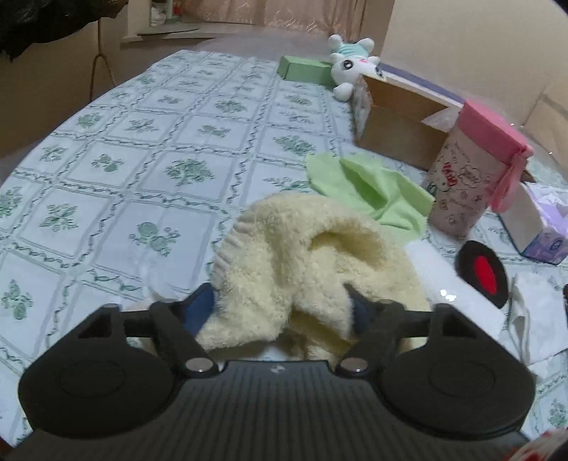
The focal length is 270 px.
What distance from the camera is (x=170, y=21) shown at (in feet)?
3.95

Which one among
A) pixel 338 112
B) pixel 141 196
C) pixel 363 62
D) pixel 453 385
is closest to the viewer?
pixel 453 385

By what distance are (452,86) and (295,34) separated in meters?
1.02

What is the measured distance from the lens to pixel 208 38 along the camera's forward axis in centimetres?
112.2

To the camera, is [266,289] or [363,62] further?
[363,62]

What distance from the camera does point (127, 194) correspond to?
21.3 cm

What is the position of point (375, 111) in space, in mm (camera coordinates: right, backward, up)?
(125, -297, 143)

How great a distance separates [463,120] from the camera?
0.650ft

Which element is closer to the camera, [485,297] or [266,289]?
[266,289]

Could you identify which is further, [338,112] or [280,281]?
[338,112]

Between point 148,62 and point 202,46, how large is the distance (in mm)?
834

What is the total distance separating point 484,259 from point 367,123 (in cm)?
22.0

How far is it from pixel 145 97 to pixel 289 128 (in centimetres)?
24.2

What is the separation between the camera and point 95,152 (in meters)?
0.25

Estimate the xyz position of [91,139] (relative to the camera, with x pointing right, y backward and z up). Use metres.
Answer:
(-0.234, -0.263, 0.107)

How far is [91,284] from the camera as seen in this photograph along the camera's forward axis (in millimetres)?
150

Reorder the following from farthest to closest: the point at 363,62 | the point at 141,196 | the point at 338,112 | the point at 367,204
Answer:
1. the point at 363,62
2. the point at 338,112
3. the point at 367,204
4. the point at 141,196

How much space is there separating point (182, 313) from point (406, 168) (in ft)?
1.09

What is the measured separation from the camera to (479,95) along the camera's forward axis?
3.668 feet

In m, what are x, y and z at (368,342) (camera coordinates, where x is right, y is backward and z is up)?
(0.028, -0.071, -0.036)

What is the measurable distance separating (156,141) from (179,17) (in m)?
2.02

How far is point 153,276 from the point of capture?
0.17 m

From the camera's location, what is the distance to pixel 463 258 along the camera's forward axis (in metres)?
0.21
